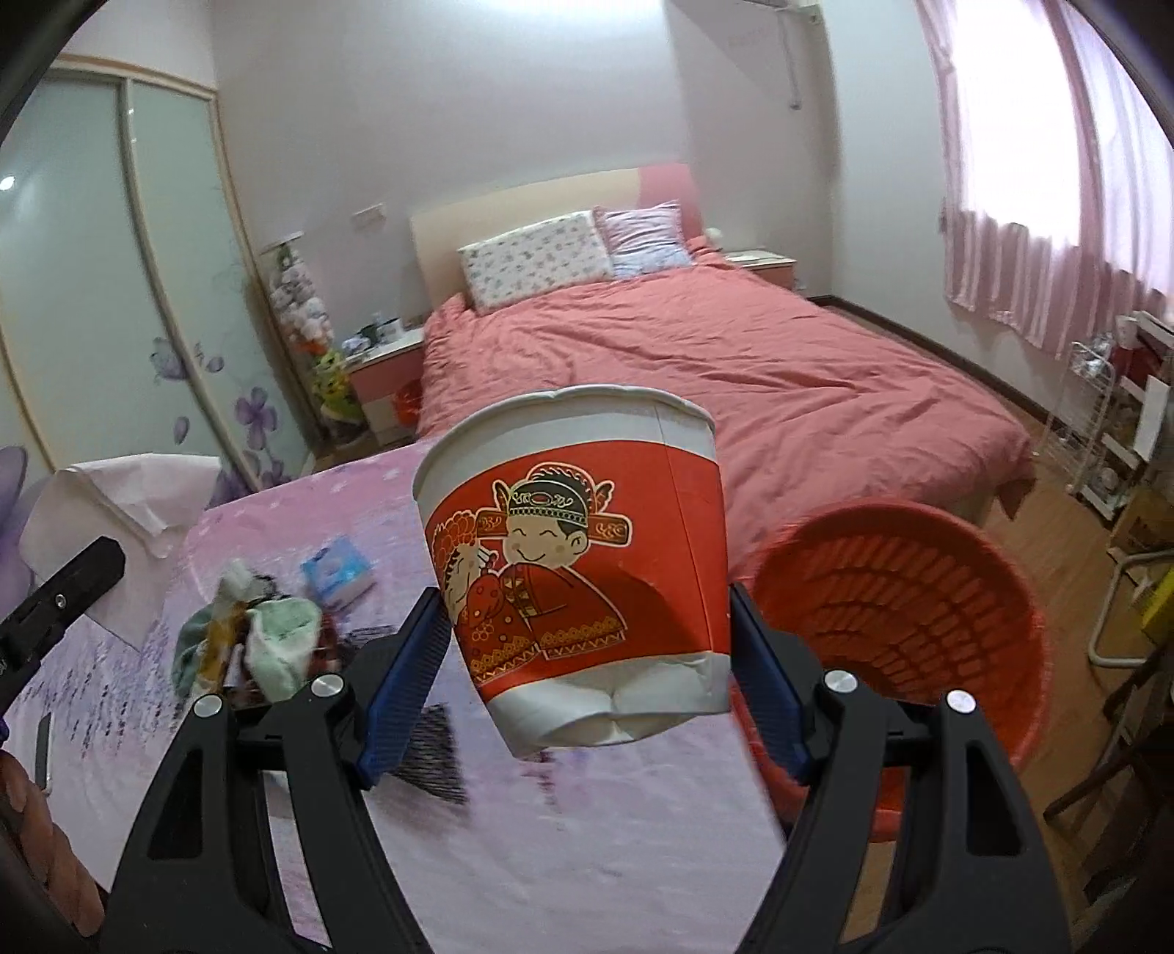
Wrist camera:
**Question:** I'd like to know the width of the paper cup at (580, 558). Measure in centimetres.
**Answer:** 6.8 cm

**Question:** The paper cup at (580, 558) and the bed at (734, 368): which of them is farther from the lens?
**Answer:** the bed

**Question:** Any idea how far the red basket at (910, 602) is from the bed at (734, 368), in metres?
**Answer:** 0.873 m

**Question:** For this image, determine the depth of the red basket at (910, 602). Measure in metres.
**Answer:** 0.348 m

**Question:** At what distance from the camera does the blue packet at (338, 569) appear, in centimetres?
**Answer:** 32.8 cm

